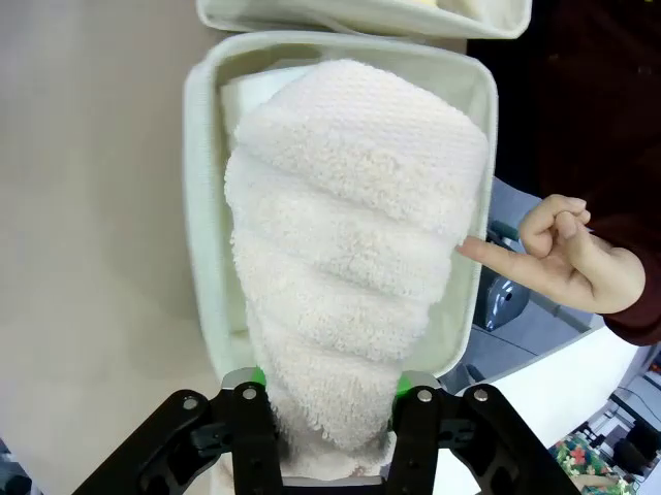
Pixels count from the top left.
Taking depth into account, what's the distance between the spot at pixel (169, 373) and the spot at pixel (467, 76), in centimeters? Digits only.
40.1
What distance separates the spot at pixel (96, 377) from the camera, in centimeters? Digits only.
32.6
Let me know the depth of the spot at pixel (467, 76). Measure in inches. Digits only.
10.4
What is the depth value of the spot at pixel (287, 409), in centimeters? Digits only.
10.0
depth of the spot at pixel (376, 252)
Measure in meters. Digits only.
0.095
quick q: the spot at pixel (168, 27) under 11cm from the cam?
No.
